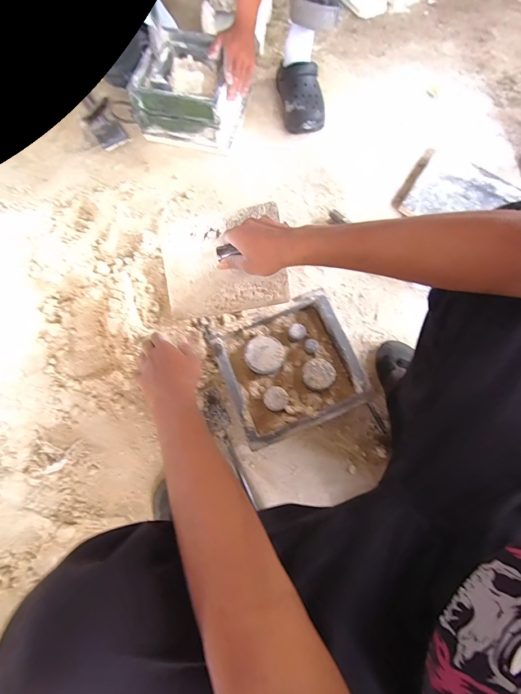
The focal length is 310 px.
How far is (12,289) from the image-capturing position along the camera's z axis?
0.689 metres

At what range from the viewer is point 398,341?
0.721m

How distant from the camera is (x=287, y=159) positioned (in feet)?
2.741

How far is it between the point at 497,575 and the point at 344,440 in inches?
16.62

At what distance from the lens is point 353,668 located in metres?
0.251

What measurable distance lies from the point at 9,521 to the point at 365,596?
649mm

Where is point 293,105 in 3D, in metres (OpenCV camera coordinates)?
(0.082, -0.599, 0.777)

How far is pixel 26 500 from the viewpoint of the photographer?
1.942 feet

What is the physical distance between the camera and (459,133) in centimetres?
86.1

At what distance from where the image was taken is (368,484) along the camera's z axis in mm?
641

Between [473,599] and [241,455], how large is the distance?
46.0cm

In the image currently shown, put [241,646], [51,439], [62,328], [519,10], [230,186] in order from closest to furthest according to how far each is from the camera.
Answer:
[241,646], [51,439], [62,328], [230,186], [519,10]

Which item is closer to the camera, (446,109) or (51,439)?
(51,439)

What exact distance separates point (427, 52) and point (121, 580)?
54.51 inches

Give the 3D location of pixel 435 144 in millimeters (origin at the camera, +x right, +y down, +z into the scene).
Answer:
(495, -571, 884)

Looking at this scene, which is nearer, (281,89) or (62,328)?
(62,328)

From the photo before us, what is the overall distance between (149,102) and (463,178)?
0.809m

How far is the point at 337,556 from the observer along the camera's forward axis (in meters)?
0.298

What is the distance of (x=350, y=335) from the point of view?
2.415 ft

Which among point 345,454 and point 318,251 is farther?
point 345,454

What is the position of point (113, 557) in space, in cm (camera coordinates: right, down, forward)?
(-10.6, 15.2, 22.7)

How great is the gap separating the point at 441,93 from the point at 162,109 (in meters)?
0.791

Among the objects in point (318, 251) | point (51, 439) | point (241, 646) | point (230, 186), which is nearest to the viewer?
point (241, 646)
